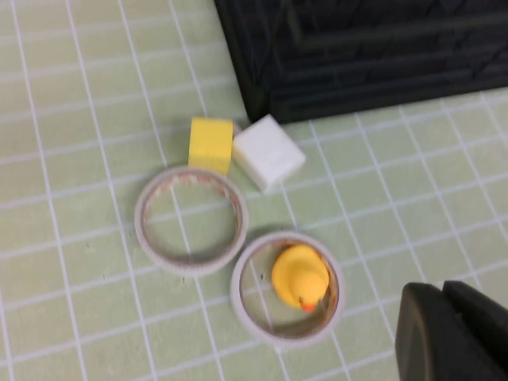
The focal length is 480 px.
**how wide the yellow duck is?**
Approximately 0.050m.

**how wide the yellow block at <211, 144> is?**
Approximately 0.037m.

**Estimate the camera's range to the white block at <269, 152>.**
Approximately 0.419m.

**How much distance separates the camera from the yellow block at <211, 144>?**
Approximately 0.408m.

